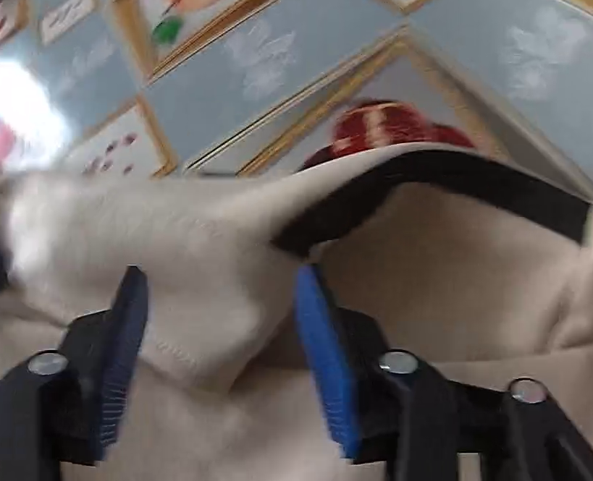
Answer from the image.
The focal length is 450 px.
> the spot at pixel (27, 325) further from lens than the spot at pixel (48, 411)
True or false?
True.
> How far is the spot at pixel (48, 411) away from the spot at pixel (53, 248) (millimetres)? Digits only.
106
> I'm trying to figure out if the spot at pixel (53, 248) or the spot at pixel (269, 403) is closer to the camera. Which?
spot at pixel (269, 403)
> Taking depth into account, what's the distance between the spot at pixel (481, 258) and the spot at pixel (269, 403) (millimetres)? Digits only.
77
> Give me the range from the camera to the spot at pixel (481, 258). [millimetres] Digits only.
131
